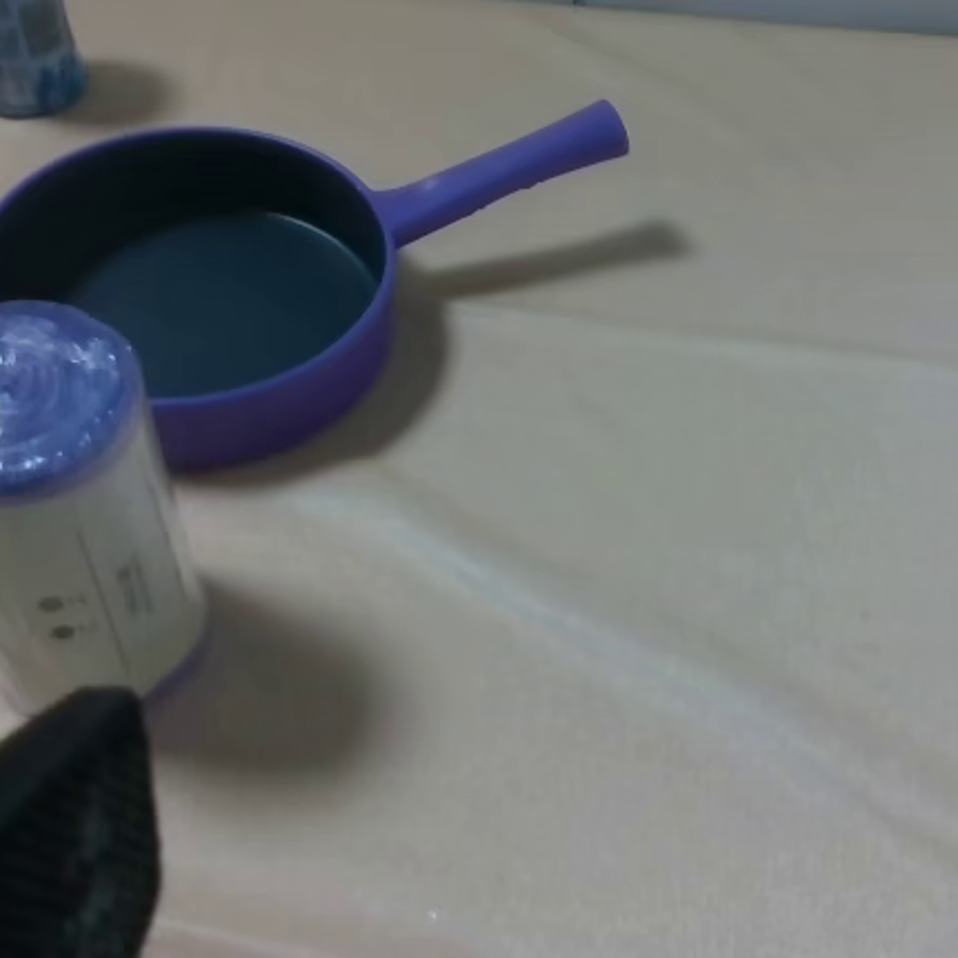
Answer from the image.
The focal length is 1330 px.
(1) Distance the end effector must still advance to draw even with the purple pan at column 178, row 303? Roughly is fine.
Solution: 38 cm
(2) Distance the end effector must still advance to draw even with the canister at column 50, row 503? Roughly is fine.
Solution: 19 cm
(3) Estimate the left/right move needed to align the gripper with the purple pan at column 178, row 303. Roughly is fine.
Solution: left by 17 cm
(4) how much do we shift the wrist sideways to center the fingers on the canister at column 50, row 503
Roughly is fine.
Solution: left by 14 cm
